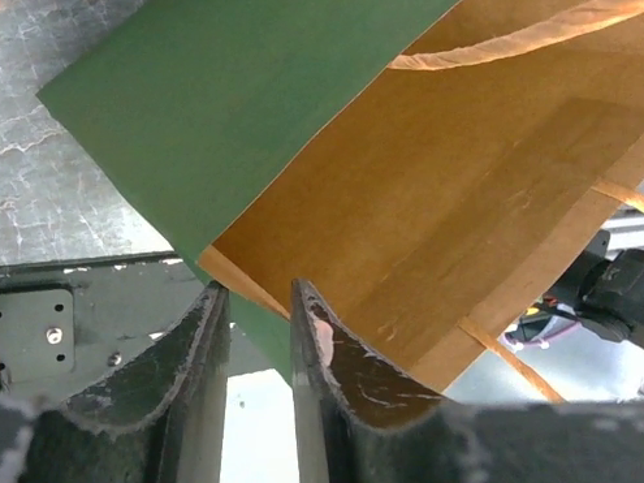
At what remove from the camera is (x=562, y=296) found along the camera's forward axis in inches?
24.42

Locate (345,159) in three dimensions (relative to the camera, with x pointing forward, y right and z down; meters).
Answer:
(0.296, 0.012, -0.043)

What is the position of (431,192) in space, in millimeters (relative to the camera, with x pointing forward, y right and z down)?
(262, 49, -23)

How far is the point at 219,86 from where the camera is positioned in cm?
18.2

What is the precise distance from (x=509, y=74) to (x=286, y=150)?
171mm

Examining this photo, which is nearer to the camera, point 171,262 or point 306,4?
point 306,4

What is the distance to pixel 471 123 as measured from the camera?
27.0 centimetres

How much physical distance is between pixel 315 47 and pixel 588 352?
0.741m

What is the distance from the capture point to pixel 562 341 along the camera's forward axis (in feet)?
2.444

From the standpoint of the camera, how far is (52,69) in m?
0.334

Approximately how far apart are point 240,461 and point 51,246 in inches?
10.88

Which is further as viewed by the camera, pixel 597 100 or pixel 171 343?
pixel 597 100

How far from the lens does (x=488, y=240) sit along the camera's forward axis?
23.5 cm

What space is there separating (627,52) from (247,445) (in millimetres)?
436

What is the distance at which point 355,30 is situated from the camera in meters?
0.162

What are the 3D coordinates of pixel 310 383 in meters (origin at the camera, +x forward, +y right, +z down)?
(0.089, -0.002, 0.022)

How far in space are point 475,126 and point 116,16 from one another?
23.4cm

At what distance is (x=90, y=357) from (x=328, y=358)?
36.9 centimetres

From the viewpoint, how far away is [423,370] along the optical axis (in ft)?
0.696

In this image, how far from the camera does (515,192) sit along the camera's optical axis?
0.240 meters

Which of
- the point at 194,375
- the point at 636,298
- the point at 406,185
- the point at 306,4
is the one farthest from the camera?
the point at 636,298

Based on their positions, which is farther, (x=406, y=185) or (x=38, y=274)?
(x=38, y=274)

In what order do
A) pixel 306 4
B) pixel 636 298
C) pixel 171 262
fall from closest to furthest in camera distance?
pixel 306 4 → pixel 171 262 → pixel 636 298
